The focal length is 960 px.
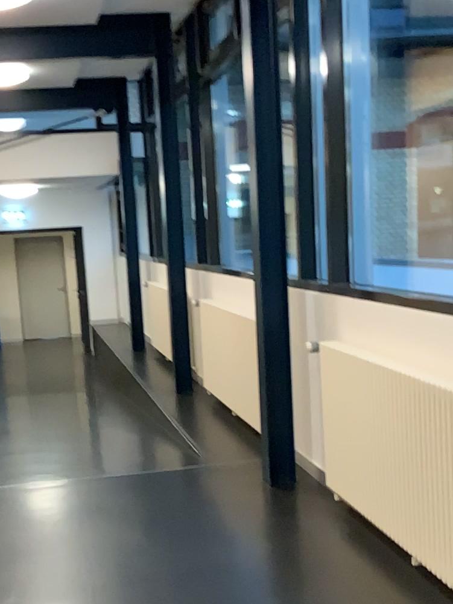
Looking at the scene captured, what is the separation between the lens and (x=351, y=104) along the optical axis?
494 centimetres

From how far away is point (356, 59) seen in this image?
196 inches

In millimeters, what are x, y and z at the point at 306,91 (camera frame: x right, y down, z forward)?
(412, -1087, 5114)

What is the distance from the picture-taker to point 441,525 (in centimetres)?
344

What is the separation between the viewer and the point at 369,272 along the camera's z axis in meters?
4.87

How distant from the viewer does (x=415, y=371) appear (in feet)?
11.9

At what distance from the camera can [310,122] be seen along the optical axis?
16.8 feet

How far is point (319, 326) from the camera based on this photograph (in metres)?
4.96

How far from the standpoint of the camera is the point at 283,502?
4.81 metres

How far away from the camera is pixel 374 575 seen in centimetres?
380
